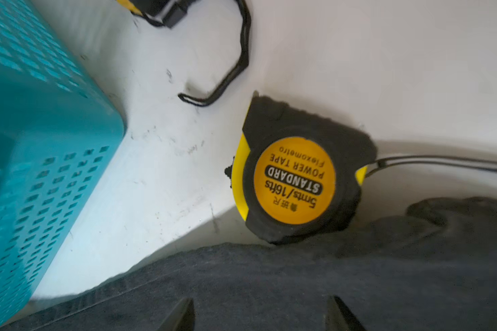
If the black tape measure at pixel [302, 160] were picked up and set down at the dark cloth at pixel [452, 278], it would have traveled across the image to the right.
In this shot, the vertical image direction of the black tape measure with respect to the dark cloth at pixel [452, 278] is up.
